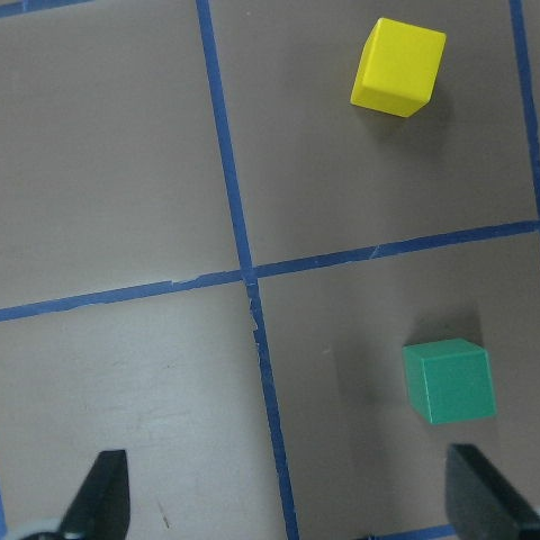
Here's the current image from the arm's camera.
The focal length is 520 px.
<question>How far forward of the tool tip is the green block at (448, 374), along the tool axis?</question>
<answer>20.9 centimetres.</answer>
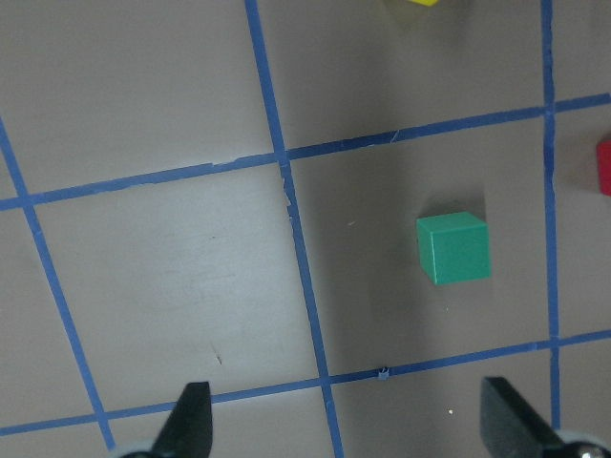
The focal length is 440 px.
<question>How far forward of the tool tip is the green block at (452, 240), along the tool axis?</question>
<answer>21.2 centimetres.</answer>
